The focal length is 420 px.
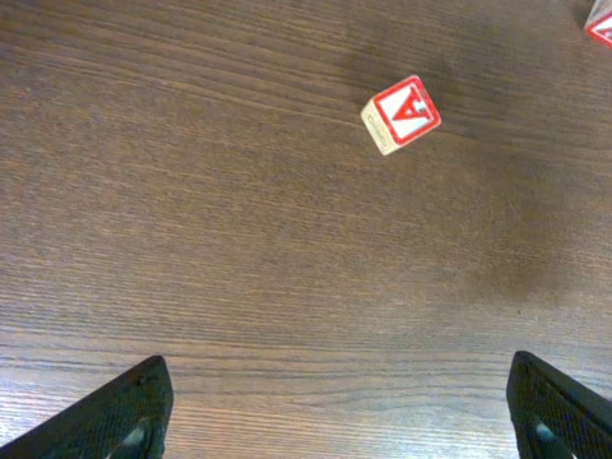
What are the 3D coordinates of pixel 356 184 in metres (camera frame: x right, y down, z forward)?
(0.031, -0.027, 0.248)

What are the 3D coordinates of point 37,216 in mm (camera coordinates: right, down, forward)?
(-145, -7, 237)

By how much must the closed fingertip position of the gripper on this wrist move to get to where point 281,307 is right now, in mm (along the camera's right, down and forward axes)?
(-22, 12, 151)

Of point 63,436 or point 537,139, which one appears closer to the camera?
point 63,436

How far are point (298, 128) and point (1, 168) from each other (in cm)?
16.1

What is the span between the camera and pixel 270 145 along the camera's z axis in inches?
9.62

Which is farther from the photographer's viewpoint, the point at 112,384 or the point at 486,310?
the point at 486,310

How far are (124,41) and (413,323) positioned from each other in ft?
0.767

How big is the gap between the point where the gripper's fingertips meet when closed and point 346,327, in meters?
0.157

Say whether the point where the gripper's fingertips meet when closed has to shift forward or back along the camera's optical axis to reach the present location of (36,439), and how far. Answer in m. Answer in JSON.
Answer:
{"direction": "back", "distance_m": 0.031}

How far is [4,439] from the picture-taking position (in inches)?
9.35

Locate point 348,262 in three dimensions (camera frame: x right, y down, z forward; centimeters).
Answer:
(2.6, 2.0, 24.8)

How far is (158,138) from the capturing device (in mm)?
240

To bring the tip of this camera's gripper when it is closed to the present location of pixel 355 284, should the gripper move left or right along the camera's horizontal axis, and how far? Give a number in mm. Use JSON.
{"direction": "right", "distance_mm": 22}

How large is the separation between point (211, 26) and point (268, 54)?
1.39 inches

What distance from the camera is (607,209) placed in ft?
0.850

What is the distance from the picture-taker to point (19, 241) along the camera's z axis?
0.776ft

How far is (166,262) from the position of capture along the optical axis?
24.2 centimetres

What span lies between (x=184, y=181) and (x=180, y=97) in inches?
1.88

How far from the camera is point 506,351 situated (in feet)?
0.839

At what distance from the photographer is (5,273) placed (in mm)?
236

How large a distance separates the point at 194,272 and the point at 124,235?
0.043 meters

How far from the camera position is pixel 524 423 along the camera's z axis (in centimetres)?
8.2

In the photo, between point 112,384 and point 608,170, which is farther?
point 608,170

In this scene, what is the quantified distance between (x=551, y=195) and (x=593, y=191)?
0.031 meters
